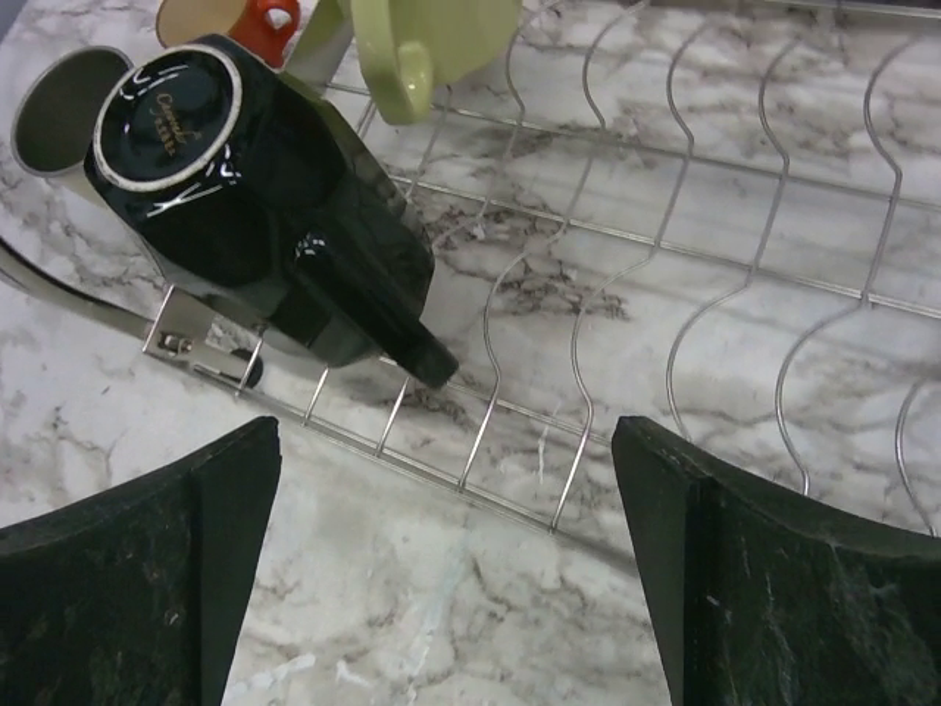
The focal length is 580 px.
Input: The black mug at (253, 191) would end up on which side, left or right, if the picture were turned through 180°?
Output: right
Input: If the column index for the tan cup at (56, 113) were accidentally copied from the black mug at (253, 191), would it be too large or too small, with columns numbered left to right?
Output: too large
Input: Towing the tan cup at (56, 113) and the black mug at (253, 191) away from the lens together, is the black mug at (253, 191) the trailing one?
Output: yes
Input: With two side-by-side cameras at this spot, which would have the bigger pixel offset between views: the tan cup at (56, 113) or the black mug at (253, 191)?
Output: the black mug
